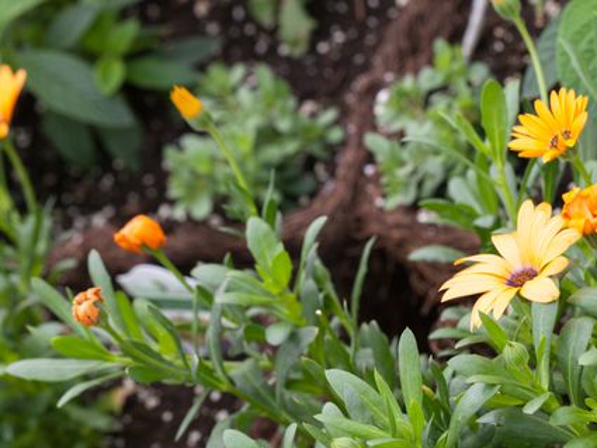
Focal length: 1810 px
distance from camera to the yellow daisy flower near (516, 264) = 0.782 m
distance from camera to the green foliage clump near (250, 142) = 1.260 m
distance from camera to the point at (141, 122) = 1.464 m
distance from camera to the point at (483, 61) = 1.179 m
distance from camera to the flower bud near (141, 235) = 0.901 m
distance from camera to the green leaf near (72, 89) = 1.377 m
